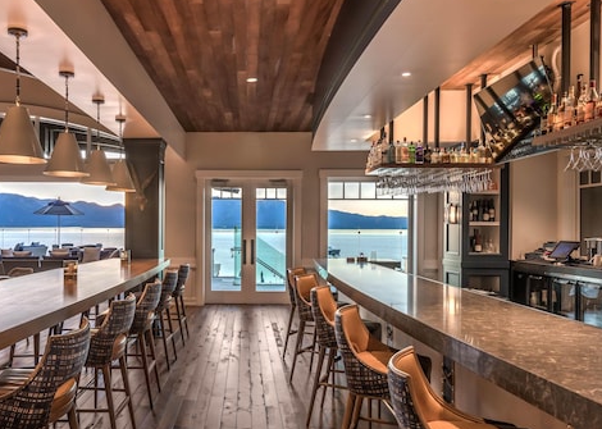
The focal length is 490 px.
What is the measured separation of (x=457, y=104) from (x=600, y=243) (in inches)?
95.1

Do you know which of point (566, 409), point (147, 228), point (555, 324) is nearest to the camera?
point (566, 409)

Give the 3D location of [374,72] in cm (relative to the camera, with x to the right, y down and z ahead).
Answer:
(55, -108, 386)

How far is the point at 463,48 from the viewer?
11.4 feet

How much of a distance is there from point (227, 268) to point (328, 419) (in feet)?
17.8

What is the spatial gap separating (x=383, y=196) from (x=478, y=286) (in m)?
2.86

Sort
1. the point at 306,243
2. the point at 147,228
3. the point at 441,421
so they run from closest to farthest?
the point at 441,421 → the point at 147,228 → the point at 306,243

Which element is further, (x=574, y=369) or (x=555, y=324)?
(x=555, y=324)

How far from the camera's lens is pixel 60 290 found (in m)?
3.40

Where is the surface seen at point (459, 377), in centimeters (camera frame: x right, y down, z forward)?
(86, 89, 274)

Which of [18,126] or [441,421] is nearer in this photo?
[441,421]

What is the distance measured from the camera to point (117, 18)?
3.89 meters

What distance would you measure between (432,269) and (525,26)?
5.04 meters

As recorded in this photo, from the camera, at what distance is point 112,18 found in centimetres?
387

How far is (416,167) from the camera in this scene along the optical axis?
4976mm

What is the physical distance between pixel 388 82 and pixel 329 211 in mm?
4818

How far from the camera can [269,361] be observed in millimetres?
5084

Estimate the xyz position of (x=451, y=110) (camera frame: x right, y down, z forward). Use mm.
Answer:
(1975, -1366, 6763)

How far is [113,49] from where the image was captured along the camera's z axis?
158 inches

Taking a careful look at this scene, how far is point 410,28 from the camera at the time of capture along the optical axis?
10.0 ft

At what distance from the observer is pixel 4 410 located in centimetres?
189

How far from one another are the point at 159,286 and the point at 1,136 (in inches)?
65.1

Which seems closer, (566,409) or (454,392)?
(566,409)
